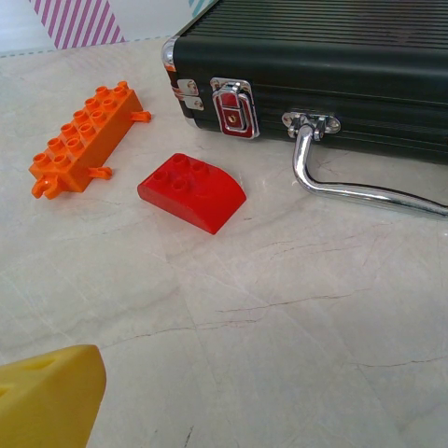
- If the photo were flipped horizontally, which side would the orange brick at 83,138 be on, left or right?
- Right.
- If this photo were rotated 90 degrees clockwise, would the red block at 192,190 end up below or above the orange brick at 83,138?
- Below.
